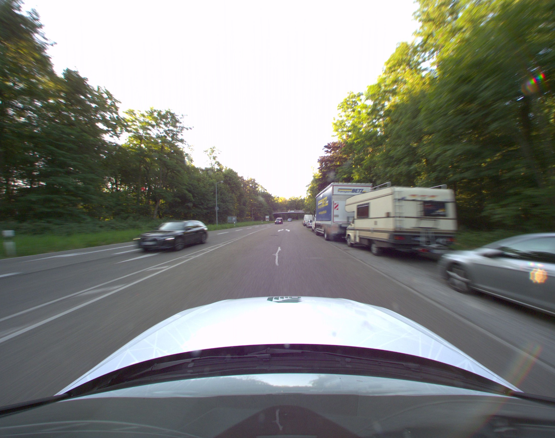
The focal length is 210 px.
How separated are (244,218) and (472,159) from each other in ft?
224

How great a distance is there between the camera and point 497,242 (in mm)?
3909

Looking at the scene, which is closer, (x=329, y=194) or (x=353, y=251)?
(x=353, y=251)

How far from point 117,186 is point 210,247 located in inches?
1539

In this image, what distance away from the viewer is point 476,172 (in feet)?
32.3

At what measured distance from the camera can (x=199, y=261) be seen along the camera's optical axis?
7353 mm

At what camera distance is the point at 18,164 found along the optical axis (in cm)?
2010

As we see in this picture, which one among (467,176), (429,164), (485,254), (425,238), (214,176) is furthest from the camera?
(214,176)

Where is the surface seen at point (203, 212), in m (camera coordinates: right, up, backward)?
(-13.21, 0.94, -35.15)

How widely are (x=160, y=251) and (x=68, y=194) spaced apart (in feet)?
55.2

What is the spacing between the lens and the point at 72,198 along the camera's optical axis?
17938 mm

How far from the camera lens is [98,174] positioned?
22442 millimetres

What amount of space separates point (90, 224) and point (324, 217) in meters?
20.9

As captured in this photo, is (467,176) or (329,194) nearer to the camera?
(467,176)

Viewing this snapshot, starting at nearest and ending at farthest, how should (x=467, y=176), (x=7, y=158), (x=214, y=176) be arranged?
(x=467, y=176) < (x=7, y=158) < (x=214, y=176)

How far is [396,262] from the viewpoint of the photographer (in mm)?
7432

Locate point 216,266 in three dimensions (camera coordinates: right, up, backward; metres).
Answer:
(-2.02, -1.51, -6.48)

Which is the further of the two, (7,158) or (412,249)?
(7,158)

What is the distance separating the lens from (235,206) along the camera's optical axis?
197 feet

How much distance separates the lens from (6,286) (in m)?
4.61

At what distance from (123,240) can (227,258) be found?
10662 mm

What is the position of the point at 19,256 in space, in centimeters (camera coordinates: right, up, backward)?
(-1103, -159, -875)

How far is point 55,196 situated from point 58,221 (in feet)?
6.80
